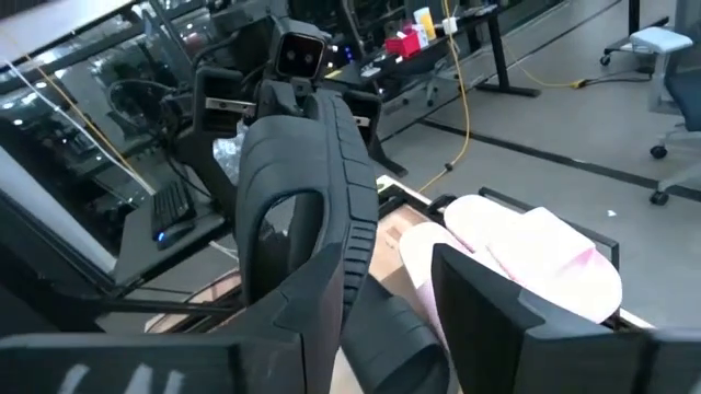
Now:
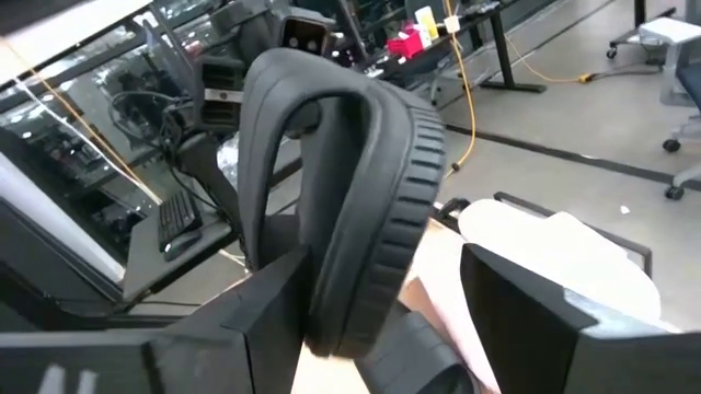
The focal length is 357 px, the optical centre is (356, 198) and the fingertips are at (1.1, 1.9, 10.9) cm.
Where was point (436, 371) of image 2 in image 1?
[415, 350]
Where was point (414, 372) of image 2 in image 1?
[395, 350]
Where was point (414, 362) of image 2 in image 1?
[395, 341]
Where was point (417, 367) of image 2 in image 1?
[398, 345]
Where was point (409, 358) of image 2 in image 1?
[390, 337]
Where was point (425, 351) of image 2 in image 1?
[405, 332]
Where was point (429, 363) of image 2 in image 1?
[409, 343]
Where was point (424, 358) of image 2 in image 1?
[404, 338]
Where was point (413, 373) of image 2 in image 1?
[394, 351]
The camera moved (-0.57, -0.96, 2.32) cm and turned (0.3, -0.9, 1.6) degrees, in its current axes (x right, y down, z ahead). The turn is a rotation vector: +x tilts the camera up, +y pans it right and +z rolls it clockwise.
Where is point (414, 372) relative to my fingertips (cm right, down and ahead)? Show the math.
Match in image 1: (395, 350)
Lens distortion: small
With the camera's turn undone = (395, 350) rotated by (-0.3, 0.9, -1.6) degrees = (405, 351)
Disparity in y = 351 − 372 = -21 px
Pixels from centre = 351 − 198 = 153 px
Depth = (focal length × move down − pixels from centre × move ahead) / disparity = (357 × (-0.96) − 153 × 2.32) / (-21) = (-342.72 − 354.96) / (-21) = -697.68 / (-21) = 33.2 cm
Right of the camera ≈ 5.4 cm
Down from the camera ≈ 16.4 cm
Offset = (right, down, depth) − fingertips = (5.4, 16.4, 33.2) − (1.1, 1.9, 10.9) = (4.3, 14.5, 22.3) cm
Between the fingers? no
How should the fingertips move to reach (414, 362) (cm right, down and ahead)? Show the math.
Match in image 1: (395, 341)
Lens distortion: small
With the camera's turn undone = (395, 341) rotated by (-0.3, 0.9, -1.6) degrees = (405, 342)
Disparity in y = 342 − 362 = -20 px
Pixels from centre = 342 − 198 = 144 px
Depth = (focal length × move down − pixels from centre × move ahead) / disparity = (357 × (-0.96) − 144 × 2.32) / (-20) = (-342.72 − 334.08) / (-20) = -676.8 / (-20) = 33.8 cm
Right of the camera ≈ 5.5 cm
Down from the camera ≈ 15.8 cm
Offset = (right, down, depth) − fingertips = (5.5, 15.8, 33.8) − (1.1, 1.9, 10.9) = (4.4, 13.9, 22.9) cm
Between the fingers? no
